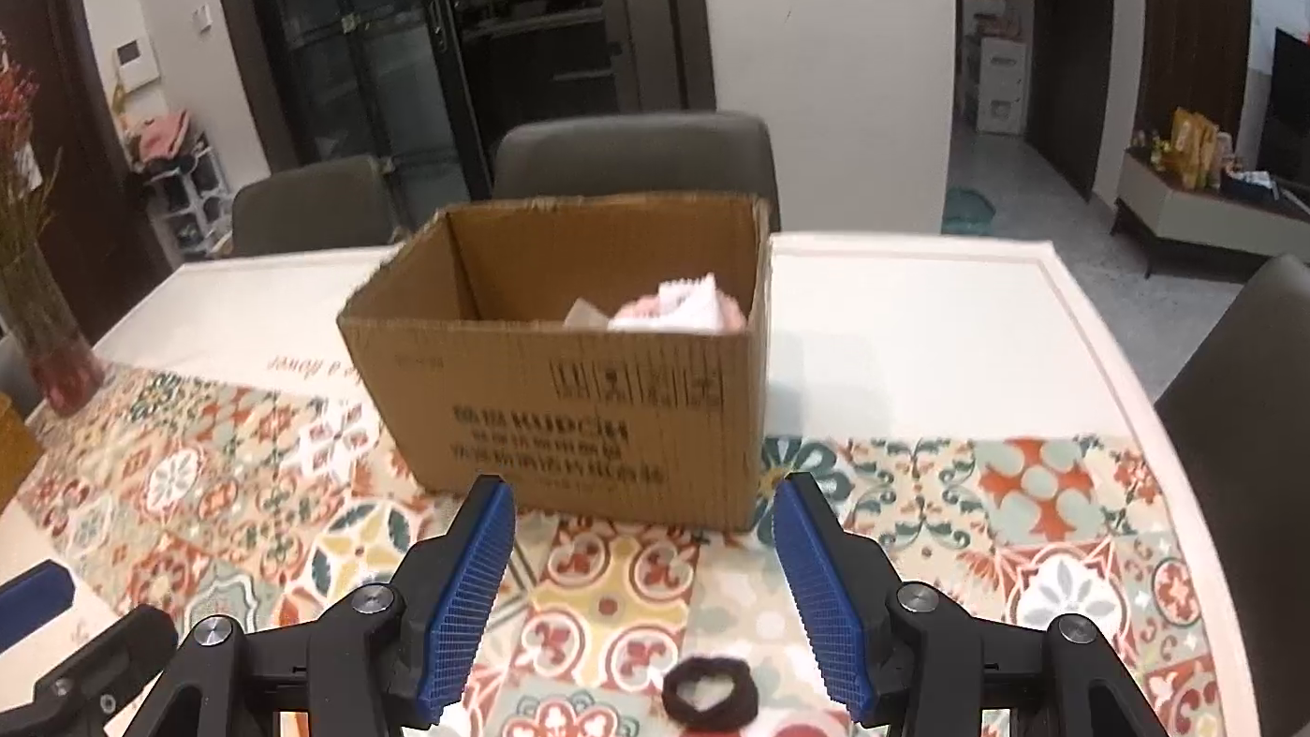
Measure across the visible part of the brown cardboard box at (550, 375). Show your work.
Actual span ≈ 20.1 cm
Edge pixels: (544, 507), (559, 198)
Span in the image = √((559 - 544)² + (507 - 198)²) = 309 px
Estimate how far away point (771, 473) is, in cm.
36.0
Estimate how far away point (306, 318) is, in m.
0.614
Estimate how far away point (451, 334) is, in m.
0.270
